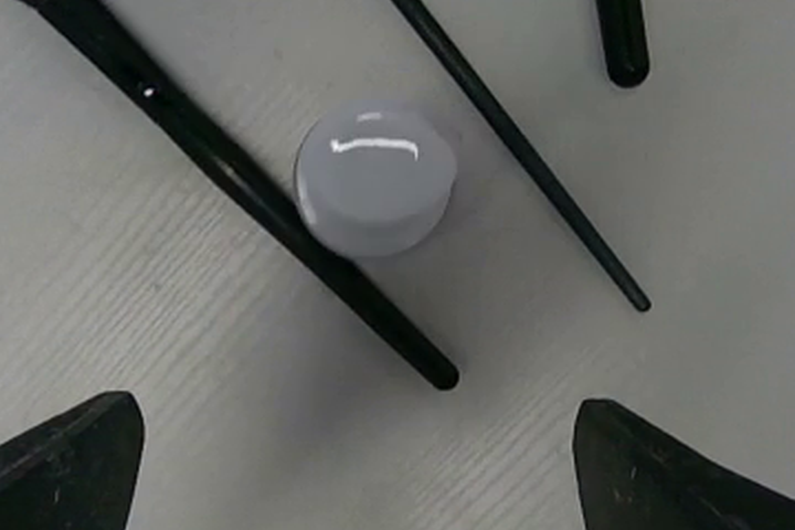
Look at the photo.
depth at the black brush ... 22.0 cm.
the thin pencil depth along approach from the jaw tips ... 11.3 cm.
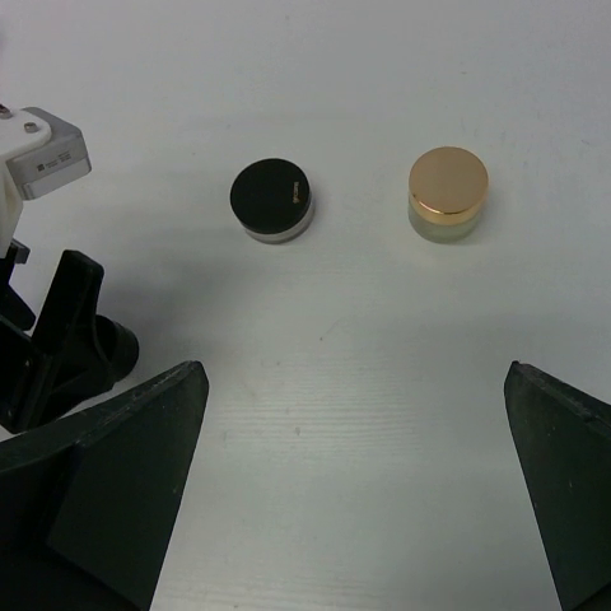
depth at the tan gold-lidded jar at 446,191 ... 34.5 cm.
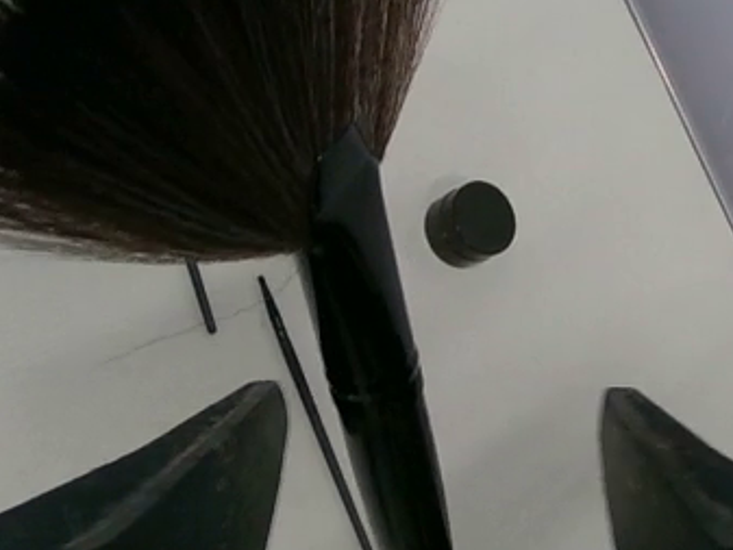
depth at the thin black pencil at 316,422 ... 43.8 cm.
